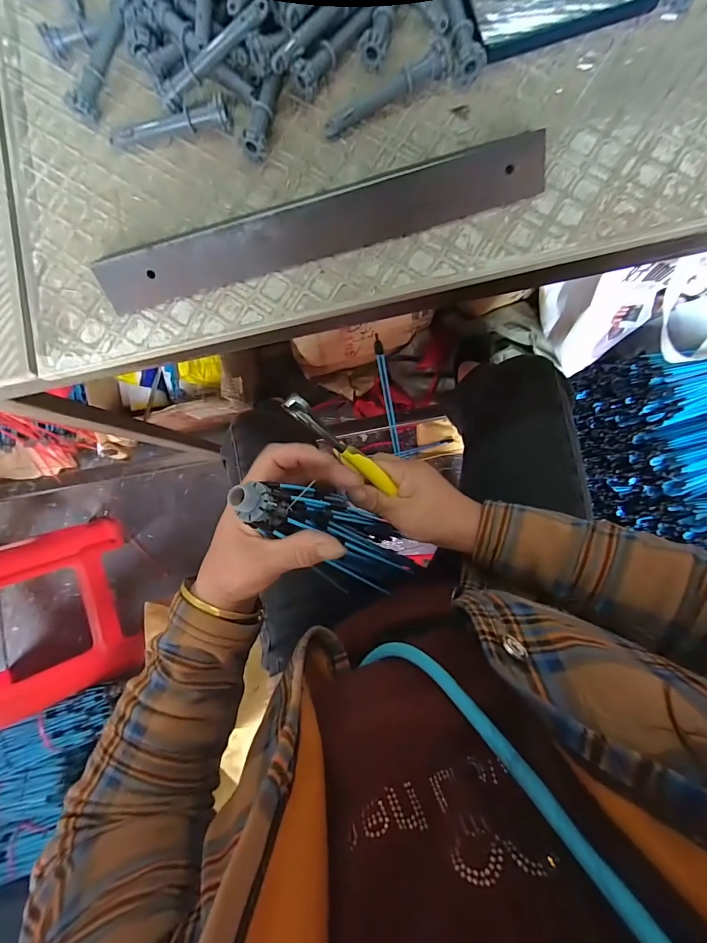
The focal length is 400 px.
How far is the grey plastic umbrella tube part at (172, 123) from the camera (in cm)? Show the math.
Edges: (113, 145), (227, 105)
True size ≈ 8.9 cm
Size in the image = √((227 − 113)² + (145 − 105)²) = 121 px
Depth = focal length × true size ÷ size in the image = 400 × 8.9 ÷ 121 = 29.4 cm
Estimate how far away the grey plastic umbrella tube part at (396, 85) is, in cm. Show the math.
Edges: (329, 139), (450, 52)
True size ≈ 10.5 cm
Size in the image = √((450 − 329)² + (139 − 52)²) = 149 px
Depth = focal length × true size ÷ size in the image = 400 × 10.5 ÷ 149 = 28.2 cm
